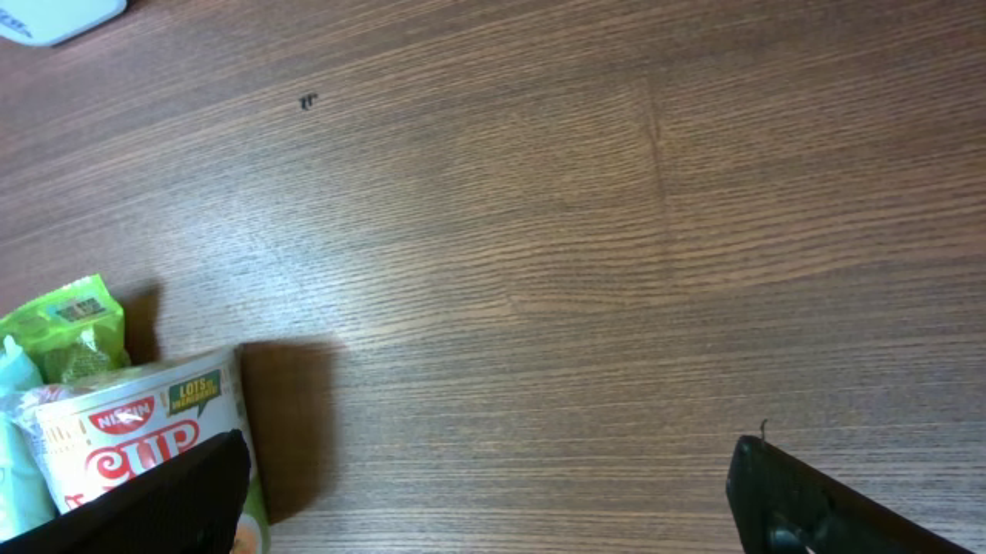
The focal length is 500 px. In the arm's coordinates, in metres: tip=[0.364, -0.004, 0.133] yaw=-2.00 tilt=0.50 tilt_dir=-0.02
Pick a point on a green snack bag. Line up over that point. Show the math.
Green snack bag: pixel (67, 325)
Going straight down, the gripper lands at: (556, 358)
Gap right in the picture ≈ -0.276 m
Gap up in the picture ≈ 0.010 m
Picture right, in the arm's axes = (cos(yaw), sin(yaw)) = (cos(-2.00), sin(-2.00)) = (-0.416, -0.909)
Picture up, in the arm's axes = (-sin(yaw), cos(yaw)) = (0.909, -0.416)
Move = gap right × picture right + gap up × picture up = -0.276 × (-0.416, -0.909) + 0.010 × (0.909, -0.416) = (0.124, 0.247) m
New position = tip + move = (0.364, -0.004) + (0.124, 0.247) = (0.488, 0.243) m
Distance to move = √(0.124² + 0.247²) = 0.276 m
Already lined up (within 0.02 m)? 0.276 ≥ 0.02, so no
